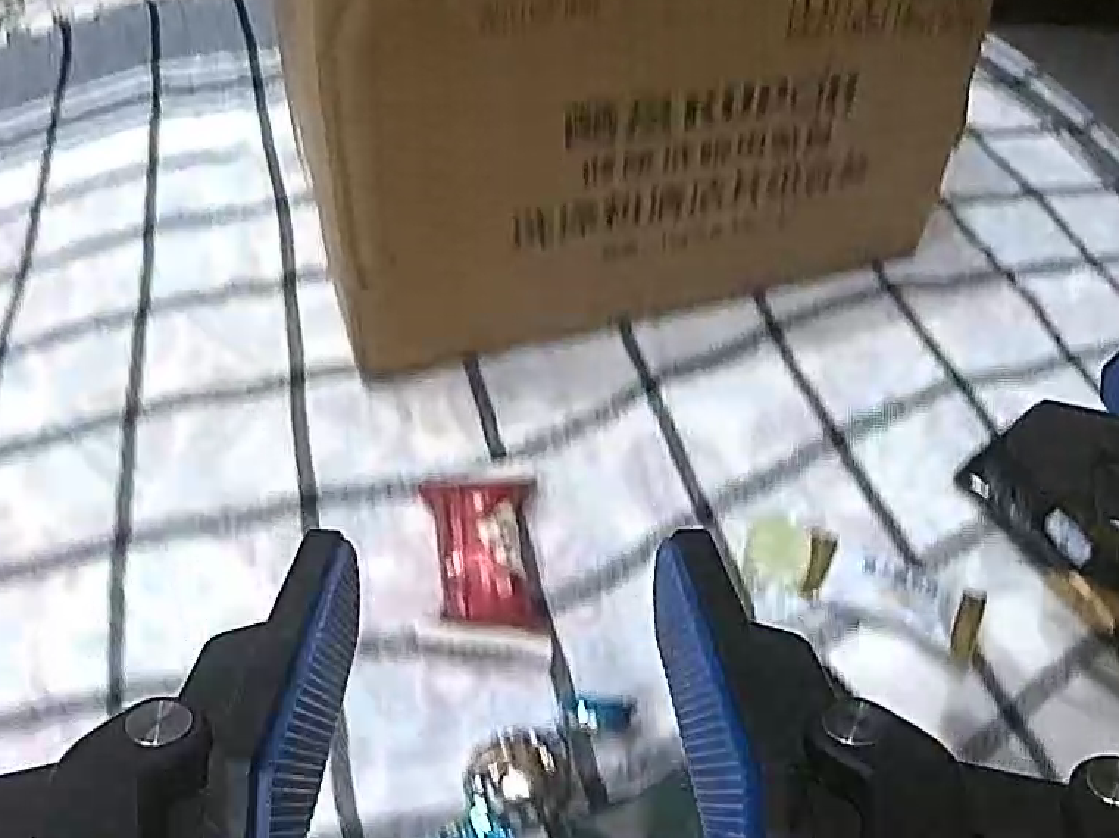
The red packet measures 3 cm across.
The z-distance from the camera to the red packet is 24 cm.
